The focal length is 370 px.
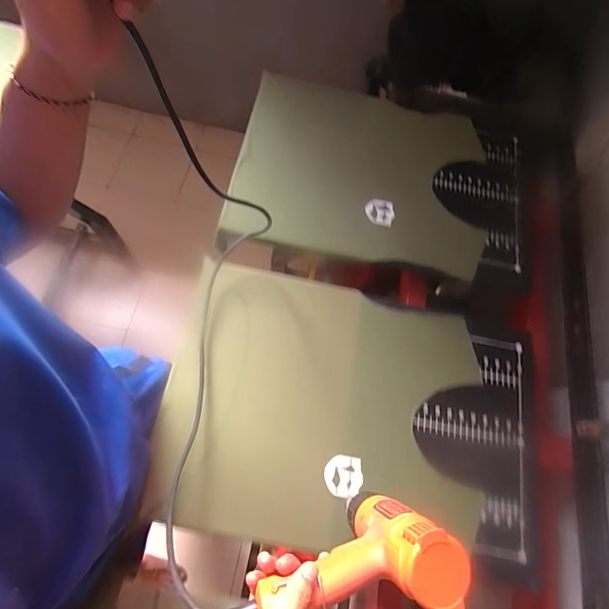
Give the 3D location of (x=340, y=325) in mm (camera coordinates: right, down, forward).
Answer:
(62, 37, 645)

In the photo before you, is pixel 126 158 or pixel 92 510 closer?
pixel 92 510

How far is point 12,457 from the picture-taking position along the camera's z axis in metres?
0.26

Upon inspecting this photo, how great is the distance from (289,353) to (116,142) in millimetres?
1506

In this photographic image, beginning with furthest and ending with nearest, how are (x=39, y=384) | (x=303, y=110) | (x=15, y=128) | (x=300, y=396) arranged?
1. (x=303, y=110)
2. (x=300, y=396)
3. (x=15, y=128)
4. (x=39, y=384)

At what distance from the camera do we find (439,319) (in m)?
0.63

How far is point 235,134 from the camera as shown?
1.60 m

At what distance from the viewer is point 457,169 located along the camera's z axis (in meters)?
0.75

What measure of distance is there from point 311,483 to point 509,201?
0.66 meters

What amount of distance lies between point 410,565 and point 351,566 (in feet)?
0.18

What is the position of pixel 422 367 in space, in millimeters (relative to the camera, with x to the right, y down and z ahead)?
(196, 104, 611)

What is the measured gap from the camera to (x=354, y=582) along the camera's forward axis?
1.090 feet

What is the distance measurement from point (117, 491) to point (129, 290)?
1182mm

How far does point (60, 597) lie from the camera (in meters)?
0.35

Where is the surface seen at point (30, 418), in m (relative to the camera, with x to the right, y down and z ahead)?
(-0.206, 0.085, 0.277)

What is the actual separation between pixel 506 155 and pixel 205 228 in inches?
55.59

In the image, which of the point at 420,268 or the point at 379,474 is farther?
the point at 420,268

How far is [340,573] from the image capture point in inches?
13.16

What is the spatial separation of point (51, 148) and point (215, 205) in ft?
4.88

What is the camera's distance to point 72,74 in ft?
0.93

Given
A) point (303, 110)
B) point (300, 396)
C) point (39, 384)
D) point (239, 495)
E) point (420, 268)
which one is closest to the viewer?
point (39, 384)

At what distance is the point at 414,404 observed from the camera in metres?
0.60

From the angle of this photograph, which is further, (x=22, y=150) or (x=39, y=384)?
(x=22, y=150)
